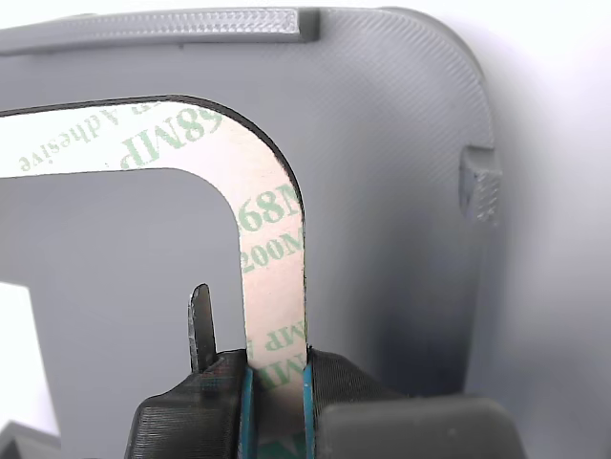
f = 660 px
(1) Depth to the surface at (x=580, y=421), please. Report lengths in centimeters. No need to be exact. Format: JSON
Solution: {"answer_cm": 23}
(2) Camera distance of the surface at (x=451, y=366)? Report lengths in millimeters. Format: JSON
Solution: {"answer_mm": 171}
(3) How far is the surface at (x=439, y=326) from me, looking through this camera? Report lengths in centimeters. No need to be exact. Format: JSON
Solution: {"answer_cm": 17}
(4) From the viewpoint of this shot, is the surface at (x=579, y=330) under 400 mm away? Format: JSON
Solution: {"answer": true}
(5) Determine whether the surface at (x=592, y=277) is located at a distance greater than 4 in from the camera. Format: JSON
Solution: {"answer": true}
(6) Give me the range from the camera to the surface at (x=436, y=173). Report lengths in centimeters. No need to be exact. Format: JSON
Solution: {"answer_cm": 15}
